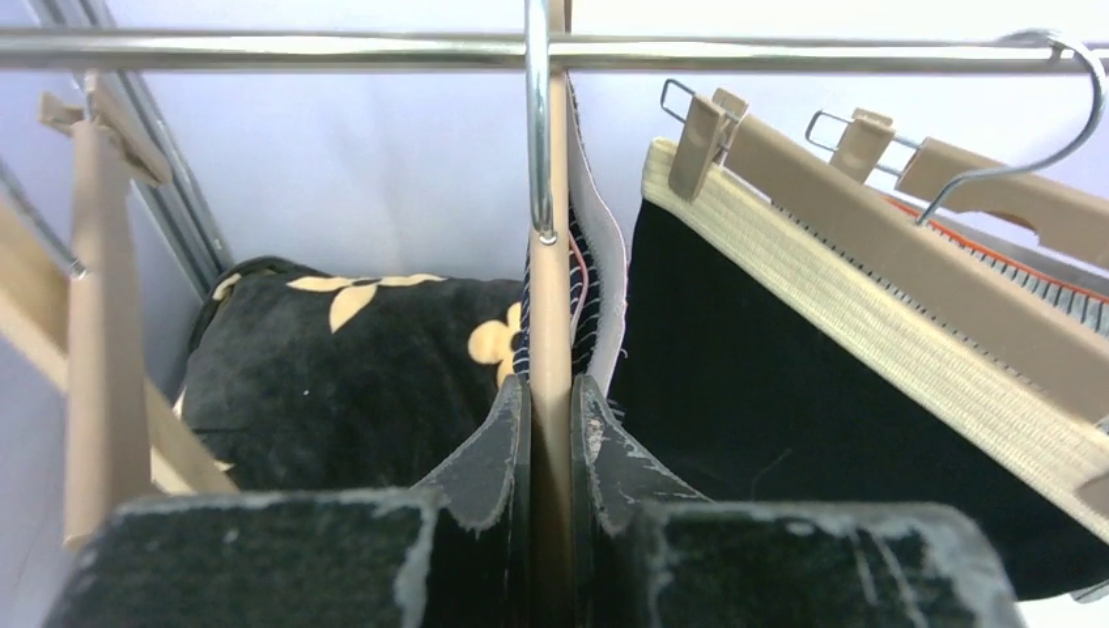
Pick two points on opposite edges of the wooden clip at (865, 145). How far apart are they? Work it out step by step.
Physical size ≈ 2.2 cm
Edges: (842, 134), (882, 154)
Size in the image = √((882 - 842)² + (154 - 134)²) = 45 px
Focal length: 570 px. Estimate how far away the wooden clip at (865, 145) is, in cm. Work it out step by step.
Distance from the camera = focal length × physical size / size in the image = 570 × 2.2 / 45 = 27.9 cm
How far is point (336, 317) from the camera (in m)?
0.54
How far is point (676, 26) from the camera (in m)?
0.48
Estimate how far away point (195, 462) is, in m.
0.28
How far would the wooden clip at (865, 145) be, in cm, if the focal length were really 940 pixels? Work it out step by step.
Distance from the camera = focal length × physical size / size in the image = 940 × 2.2 / 45 = 46.0 cm
